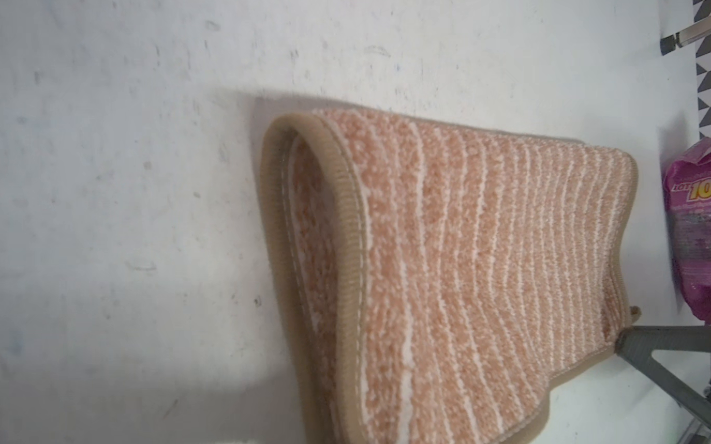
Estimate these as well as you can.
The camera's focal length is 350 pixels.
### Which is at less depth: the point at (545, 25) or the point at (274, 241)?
point at (274, 241)

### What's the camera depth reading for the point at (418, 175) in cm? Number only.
11.8

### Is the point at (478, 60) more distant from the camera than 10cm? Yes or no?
Yes.

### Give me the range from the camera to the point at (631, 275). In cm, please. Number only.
30.5

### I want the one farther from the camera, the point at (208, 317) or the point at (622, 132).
point at (622, 132)

